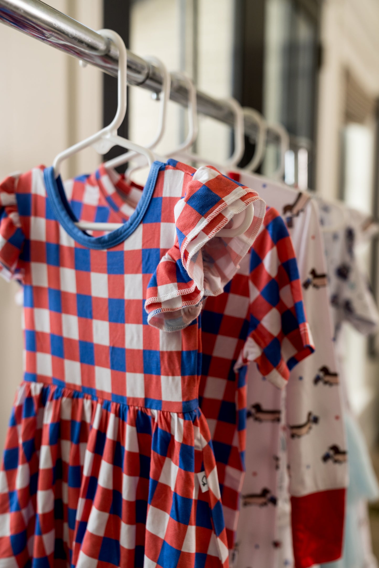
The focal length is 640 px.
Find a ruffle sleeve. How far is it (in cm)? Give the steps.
Pixel: (200, 248)
Endpoints: (163, 330), (233, 181)
Size in the image = sqrt((233 - 163)^2 + (330 - 181)^2) = 165 px
Actual size ≈ 13.8 cm
Depth = focal length * actual size / size in the image = 640 * 13.8 / 165 = 53.5 cm
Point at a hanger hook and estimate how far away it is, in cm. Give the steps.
Pixel: (120, 79)
Endpoints: (115, 32), (116, 130)
Size in the image = sqrt((116 - 115)^2 + (130 - 32)^2) = 98 px
Actual size ≈ 9.1 cm
Depth = focal length * actual size / size in the image = 640 * 9.1 / 98 = 59.4 cm
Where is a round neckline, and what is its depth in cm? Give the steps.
Pixel: (70, 218)
Endpoints: (53, 212), (147, 209)
Size in the image = sqrt((147 - 53)^2 + (212 - 209)^2) = 94 px
Actual size ≈ 9.0 cm
Depth = focal length * actual size / size in the image = 640 * 9.0 / 94 = 61.3 cm
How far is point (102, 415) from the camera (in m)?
0.624
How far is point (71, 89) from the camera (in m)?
0.824
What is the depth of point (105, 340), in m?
0.623
